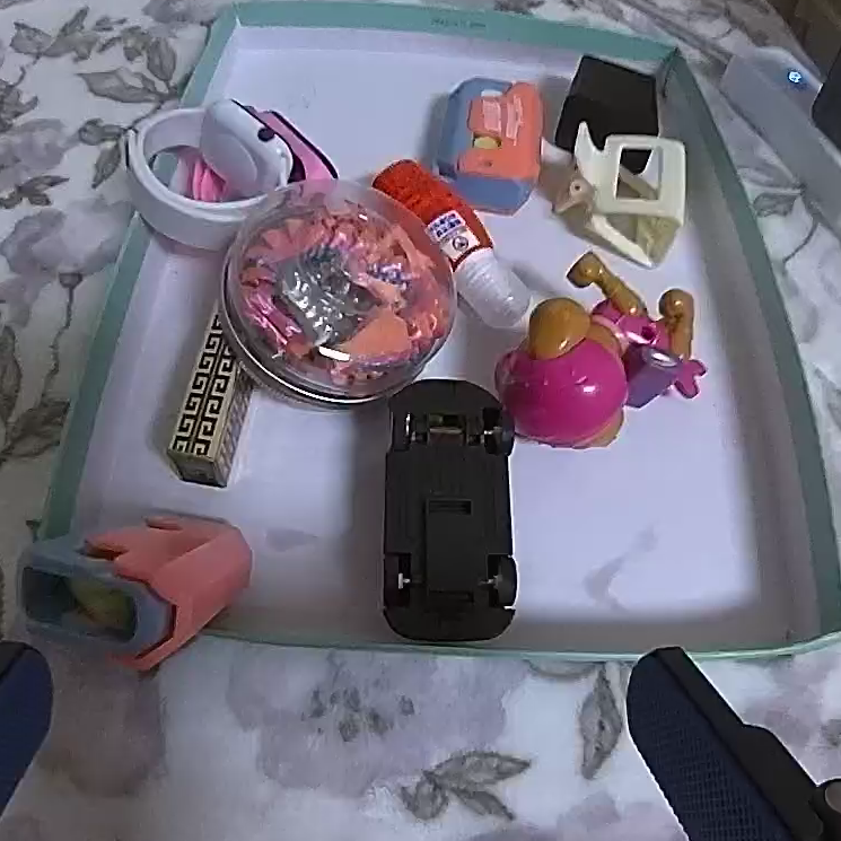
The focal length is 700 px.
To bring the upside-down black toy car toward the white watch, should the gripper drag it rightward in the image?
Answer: No.
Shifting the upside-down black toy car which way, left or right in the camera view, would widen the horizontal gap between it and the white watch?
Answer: Right.
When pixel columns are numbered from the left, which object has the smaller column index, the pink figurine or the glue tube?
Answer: The glue tube.
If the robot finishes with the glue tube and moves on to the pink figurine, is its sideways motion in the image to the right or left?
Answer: Right.
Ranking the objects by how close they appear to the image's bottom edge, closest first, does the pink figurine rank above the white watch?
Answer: Yes.
